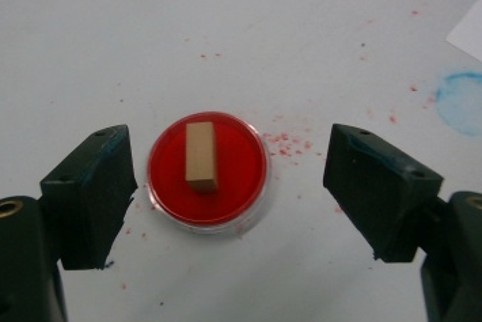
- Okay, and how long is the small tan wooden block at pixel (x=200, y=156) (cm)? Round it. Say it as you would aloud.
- Four centimetres
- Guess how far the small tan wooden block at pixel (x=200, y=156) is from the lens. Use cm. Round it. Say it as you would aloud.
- Sixteen centimetres
